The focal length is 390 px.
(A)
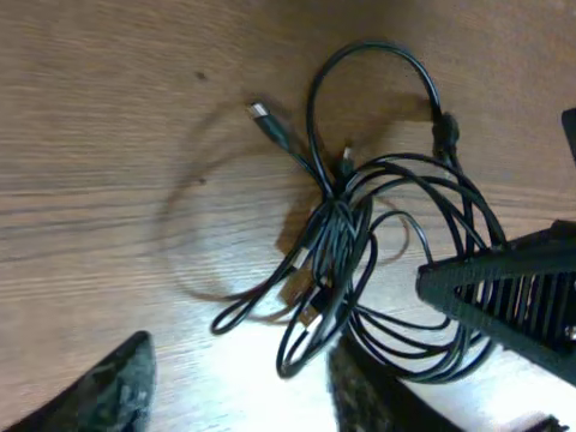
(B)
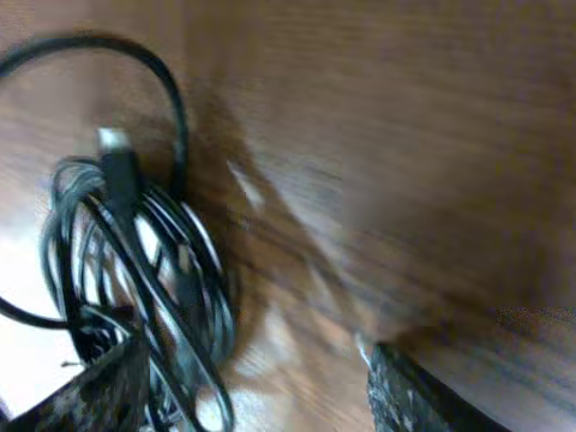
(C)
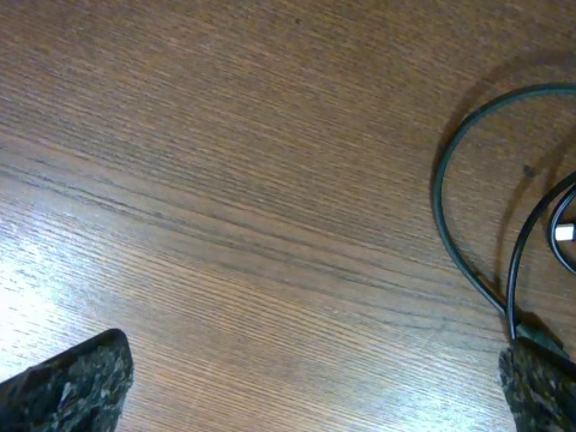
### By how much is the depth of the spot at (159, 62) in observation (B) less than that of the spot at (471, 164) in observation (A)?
19.0 centimeters

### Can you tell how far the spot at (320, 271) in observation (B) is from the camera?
10.4 centimeters

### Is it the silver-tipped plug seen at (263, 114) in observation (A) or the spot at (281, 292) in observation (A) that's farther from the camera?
the spot at (281, 292) in observation (A)

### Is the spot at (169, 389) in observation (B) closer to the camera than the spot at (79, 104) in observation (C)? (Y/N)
Y

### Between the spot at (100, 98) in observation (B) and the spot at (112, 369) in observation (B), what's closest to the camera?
the spot at (112, 369) in observation (B)

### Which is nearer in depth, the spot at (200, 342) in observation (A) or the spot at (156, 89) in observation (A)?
the spot at (156, 89) in observation (A)

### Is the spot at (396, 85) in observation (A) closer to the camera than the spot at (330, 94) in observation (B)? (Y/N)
N

